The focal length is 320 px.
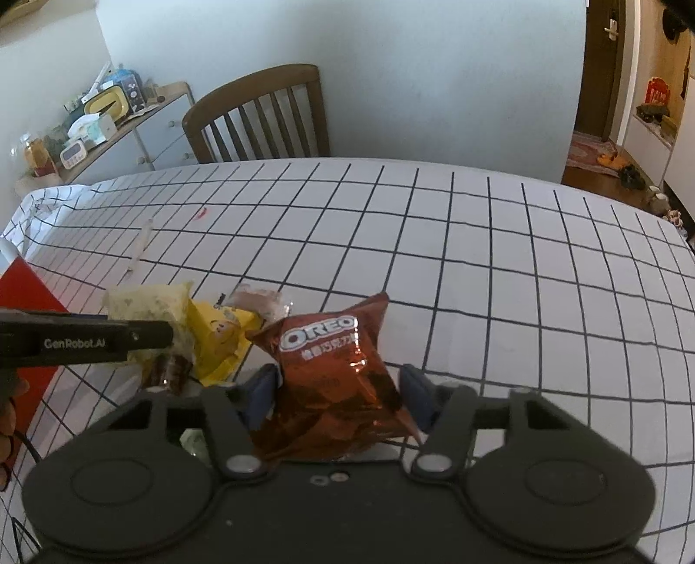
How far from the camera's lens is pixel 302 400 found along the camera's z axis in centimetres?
12.6

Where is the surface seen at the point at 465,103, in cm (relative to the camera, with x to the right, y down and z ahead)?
(36.4, -56.9, 78.1)

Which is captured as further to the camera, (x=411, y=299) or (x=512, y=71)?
(x=512, y=71)

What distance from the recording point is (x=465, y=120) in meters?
0.826

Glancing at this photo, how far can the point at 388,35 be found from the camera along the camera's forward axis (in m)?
0.672

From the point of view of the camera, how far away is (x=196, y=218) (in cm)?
32.7

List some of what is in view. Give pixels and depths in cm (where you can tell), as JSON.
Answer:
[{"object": "small clear wrapper", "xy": [259, 302]}, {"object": "brown cookie bag", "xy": [335, 373], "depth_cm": 12.9}]

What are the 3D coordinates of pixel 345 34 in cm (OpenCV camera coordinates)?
(0.8, -74.2, 69.3)

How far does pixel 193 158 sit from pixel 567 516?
4.089ft

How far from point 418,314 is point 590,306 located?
0.139 meters

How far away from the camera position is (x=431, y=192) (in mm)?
295

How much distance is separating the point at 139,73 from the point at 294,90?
2.216 ft

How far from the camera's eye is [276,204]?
31.7cm

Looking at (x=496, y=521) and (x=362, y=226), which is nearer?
(x=496, y=521)

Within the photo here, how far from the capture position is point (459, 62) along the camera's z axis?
684 millimetres

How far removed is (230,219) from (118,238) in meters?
0.178

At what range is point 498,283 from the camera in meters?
0.218

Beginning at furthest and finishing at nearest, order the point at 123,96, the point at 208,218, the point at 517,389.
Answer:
1. the point at 123,96
2. the point at 208,218
3. the point at 517,389
